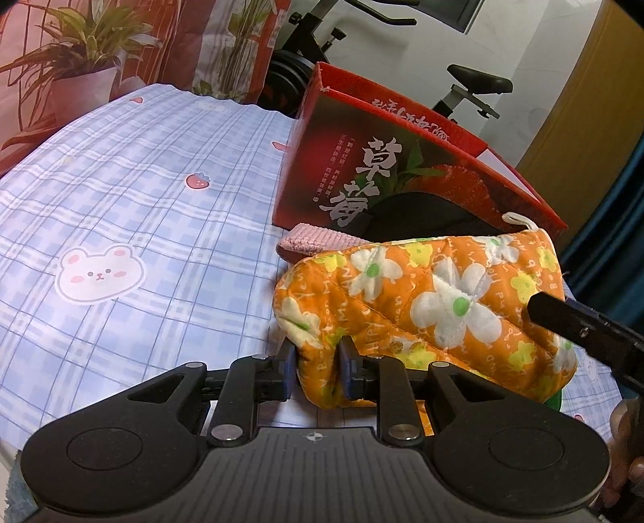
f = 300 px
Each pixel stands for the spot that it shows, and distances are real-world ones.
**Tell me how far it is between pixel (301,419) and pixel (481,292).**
12.3 cm.

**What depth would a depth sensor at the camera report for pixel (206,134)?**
35.6 cm.

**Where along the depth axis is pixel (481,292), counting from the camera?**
14.6 cm.

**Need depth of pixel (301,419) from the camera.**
15.6 cm.

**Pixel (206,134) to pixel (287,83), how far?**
81.2 cm.

